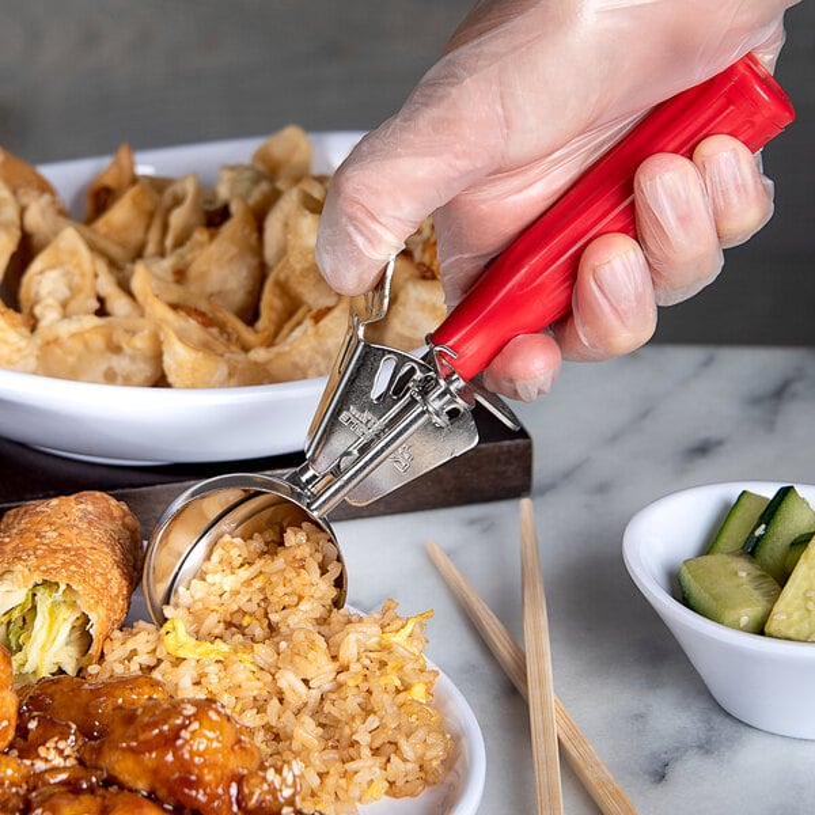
Distance from camera: which is greater, the spot at (579, 512) or the white plate of rice? -> the spot at (579, 512)
Need depth of the fried dumpling at (196, 336) from the camera. (Unit: mm) -> 680 millimetres
Checking: how far is the scoop bowl at (215, 522) from my camera right now in mm? -> 578 millimetres
Distance of the metal portion scoop at (438, 386) relative to the red scoop handle at (599, 212) in mm? -> 65 millimetres
depth of the metal portion scoop at (438, 386)
(Unit: mm) -> 545 millimetres
